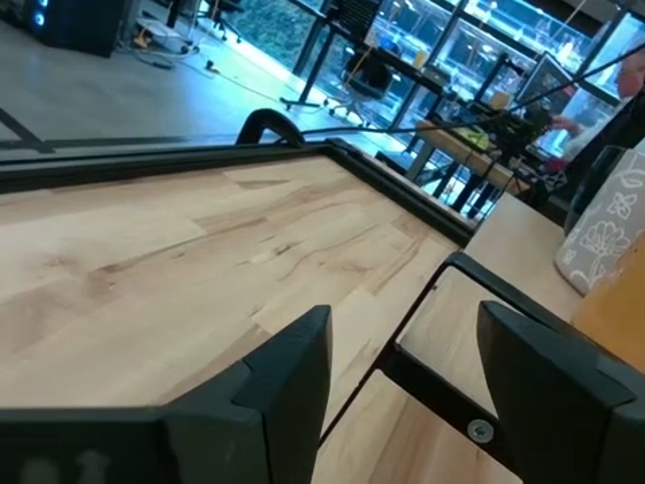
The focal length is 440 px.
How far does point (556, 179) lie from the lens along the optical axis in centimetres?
62.8

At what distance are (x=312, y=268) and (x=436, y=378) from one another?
31.3 centimetres

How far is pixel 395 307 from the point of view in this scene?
1.481ft

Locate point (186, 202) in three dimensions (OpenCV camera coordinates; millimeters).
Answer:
(-131, -38, 437)

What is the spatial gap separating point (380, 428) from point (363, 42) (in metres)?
3.672

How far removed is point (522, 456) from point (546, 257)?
0.943ft

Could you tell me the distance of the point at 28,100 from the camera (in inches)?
79.04

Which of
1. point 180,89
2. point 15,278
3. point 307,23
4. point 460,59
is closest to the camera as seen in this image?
point 15,278

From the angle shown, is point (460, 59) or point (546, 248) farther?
point (460, 59)

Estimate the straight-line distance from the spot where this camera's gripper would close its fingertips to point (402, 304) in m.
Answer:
0.363

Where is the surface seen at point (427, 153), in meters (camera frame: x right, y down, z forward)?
(0.493, -0.409, 1.993)

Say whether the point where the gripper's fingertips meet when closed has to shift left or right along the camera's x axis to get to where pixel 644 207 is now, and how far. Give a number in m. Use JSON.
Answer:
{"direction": "right", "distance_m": 0.186}

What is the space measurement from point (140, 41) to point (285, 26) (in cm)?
147.8

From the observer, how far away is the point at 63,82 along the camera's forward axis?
2.321 metres

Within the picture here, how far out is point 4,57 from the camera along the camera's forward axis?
2.236 m

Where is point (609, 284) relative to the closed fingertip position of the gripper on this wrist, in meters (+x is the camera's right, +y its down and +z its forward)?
(0.121, 0.001, 0.094)

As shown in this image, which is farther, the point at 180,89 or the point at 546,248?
the point at 180,89

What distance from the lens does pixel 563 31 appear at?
343.2 cm

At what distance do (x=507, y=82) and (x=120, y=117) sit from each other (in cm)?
258.4

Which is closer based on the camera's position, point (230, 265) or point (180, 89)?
point (230, 265)

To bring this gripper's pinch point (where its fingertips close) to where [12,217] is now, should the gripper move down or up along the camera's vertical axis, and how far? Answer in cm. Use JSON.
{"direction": "up", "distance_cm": 3.7}

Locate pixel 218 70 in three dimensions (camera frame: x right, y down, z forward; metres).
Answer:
(-0.870, -1.447, 3.775)

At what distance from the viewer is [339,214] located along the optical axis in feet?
1.939

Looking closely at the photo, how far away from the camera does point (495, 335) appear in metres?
0.090

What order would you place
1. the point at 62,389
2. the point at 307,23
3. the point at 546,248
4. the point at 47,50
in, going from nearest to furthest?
the point at 62,389, the point at 546,248, the point at 47,50, the point at 307,23

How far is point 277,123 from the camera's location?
2.244ft

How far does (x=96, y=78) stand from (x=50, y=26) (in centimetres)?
34.6
